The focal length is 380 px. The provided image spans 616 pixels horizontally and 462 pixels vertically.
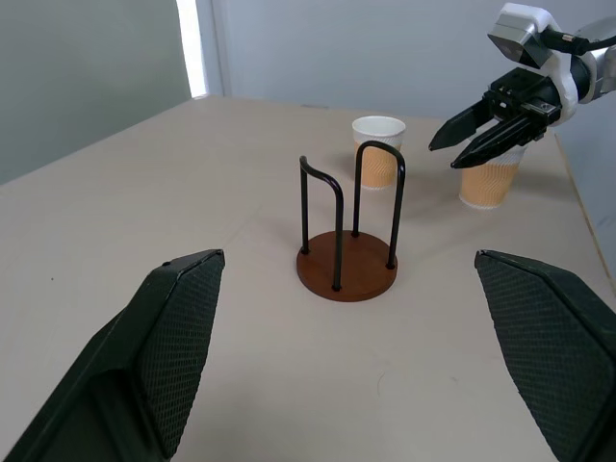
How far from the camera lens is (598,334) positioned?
0.206 feet

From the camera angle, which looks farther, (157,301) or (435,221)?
(435,221)

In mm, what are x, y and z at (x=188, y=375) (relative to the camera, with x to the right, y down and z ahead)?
(-25, 29, 77)

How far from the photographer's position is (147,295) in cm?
7.1

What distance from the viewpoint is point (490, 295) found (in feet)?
0.320

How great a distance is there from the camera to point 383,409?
0.252 meters

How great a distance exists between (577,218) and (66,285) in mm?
542

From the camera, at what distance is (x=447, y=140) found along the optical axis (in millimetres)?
404

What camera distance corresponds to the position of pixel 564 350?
0.228 ft

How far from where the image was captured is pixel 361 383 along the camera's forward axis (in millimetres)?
268

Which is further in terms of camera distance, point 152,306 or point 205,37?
point 205,37

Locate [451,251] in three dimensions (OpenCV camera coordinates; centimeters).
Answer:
(14.4, 2.0, 38.1)

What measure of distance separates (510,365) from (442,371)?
0.676 feet

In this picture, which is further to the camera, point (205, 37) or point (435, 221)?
point (205, 37)

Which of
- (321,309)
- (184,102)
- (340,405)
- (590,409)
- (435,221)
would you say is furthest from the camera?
(184,102)

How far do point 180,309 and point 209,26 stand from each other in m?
1.028

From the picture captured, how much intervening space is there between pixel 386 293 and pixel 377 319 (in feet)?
0.102

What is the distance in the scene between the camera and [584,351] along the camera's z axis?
65 mm

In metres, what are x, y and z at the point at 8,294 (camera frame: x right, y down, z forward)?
(-0.281, 0.058, 0.348)

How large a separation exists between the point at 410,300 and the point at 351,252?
7.6 cm

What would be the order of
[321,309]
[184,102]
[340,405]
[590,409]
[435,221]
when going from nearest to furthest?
[590,409] < [340,405] < [321,309] < [435,221] < [184,102]

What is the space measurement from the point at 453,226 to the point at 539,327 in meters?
0.355

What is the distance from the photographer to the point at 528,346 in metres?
0.080
